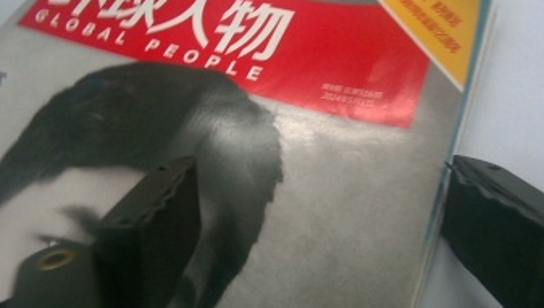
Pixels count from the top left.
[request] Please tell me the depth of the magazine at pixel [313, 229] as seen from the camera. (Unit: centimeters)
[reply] 10.2 cm
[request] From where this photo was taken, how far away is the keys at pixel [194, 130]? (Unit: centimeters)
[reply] I don't see the keys anywhere in the frame.
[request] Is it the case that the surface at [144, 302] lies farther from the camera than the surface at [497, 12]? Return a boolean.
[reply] false
